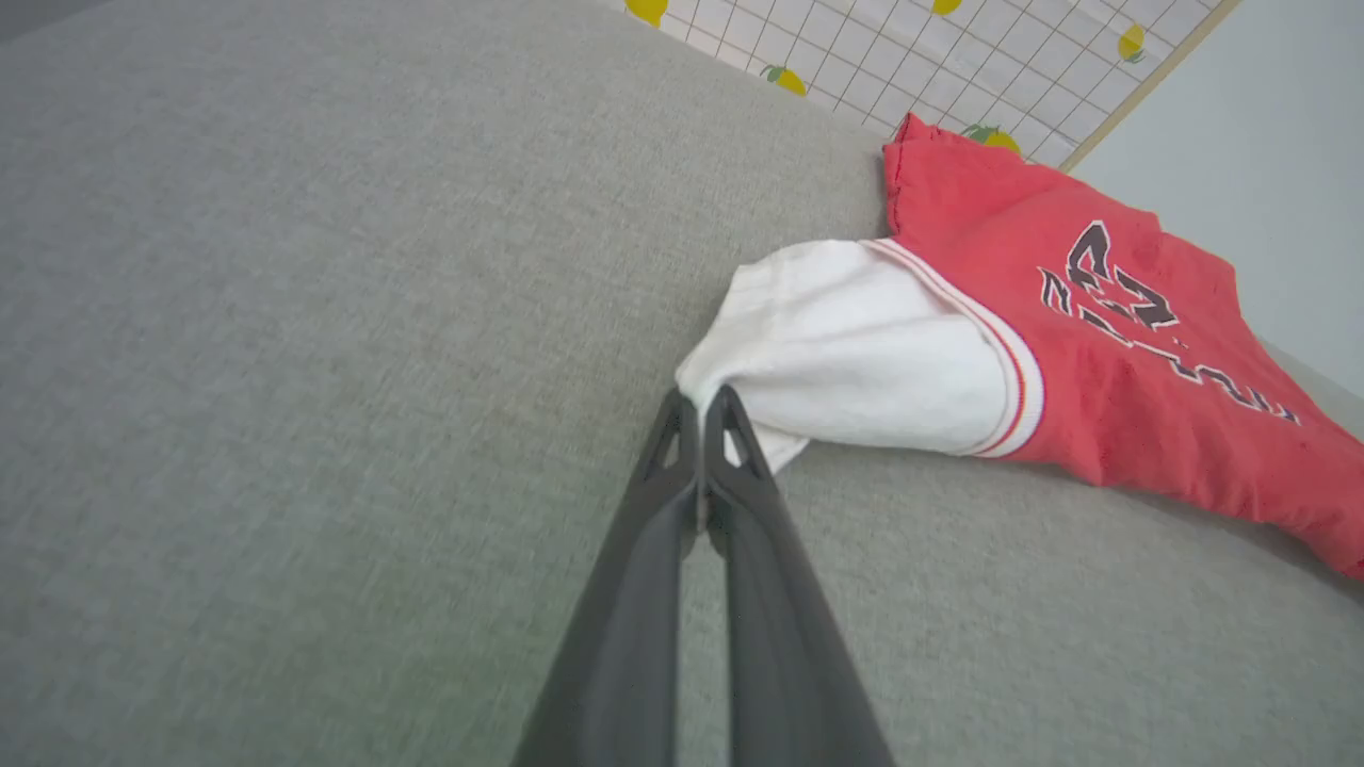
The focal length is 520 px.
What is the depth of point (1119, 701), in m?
0.146
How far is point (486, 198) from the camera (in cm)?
17.6
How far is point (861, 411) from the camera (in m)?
0.141
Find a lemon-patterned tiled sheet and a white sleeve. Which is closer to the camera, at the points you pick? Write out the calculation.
Lemon-patterned tiled sheet: at (1016, 70), depth ≈ 68.6 cm
White sleeve: at (859, 365), depth ≈ 13.9 cm
Compare the depths: 13.9 < 68.6
Closer to the camera: white sleeve
